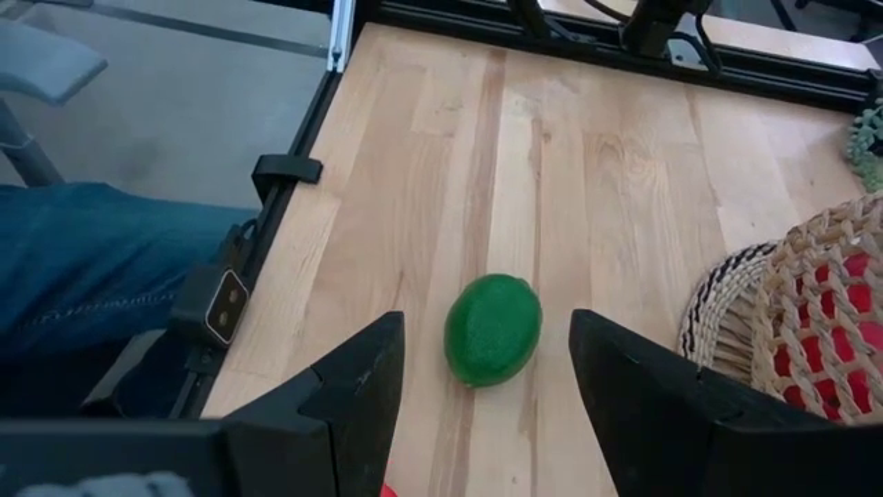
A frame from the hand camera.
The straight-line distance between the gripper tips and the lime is 20.0cm.
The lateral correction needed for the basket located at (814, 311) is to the right.
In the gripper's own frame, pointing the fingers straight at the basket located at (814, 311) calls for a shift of 20.2cm to the right and 6.6cm down.
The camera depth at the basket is 25.3cm.
